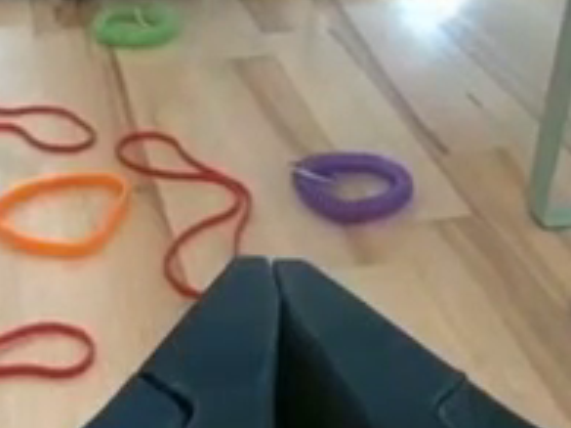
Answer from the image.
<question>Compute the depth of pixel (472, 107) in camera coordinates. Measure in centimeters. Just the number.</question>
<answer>52.0</answer>
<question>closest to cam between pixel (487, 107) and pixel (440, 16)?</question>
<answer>pixel (487, 107)</answer>
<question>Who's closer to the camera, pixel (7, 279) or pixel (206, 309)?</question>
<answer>pixel (206, 309)</answer>
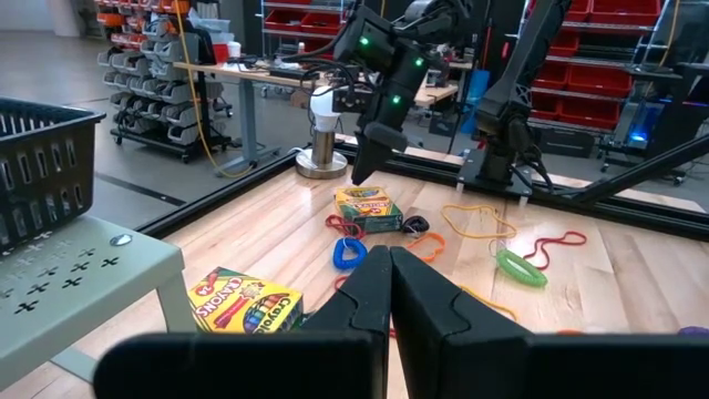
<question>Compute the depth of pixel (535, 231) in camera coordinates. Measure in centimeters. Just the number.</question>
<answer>52.4</answer>
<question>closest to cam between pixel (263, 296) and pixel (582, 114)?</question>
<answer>pixel (263, 296)</answer>
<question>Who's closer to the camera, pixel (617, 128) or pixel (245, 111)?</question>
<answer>pixel (245, 111)</answer>
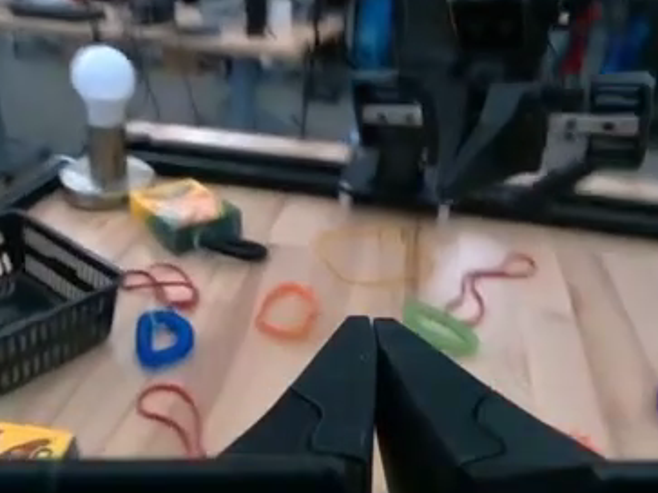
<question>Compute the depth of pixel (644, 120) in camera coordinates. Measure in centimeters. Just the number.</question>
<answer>32.4</answer>
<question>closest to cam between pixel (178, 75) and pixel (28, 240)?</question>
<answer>pixel (28, 240)</answer>
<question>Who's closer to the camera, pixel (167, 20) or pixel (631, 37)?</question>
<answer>pixel (167, 20)</answer>
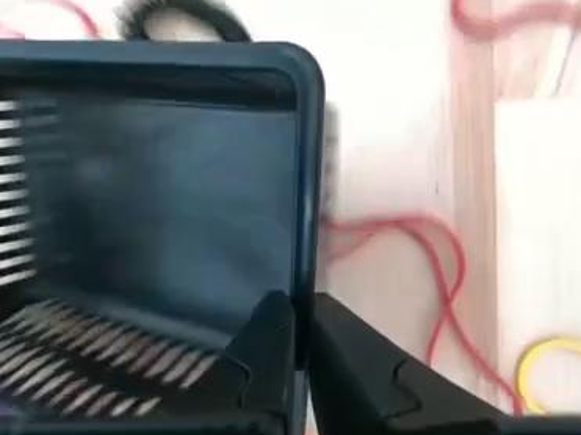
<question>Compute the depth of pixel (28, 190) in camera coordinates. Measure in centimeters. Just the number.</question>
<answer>18.3</answer>
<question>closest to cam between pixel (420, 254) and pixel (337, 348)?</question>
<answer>pixel (337, 348)</answer>
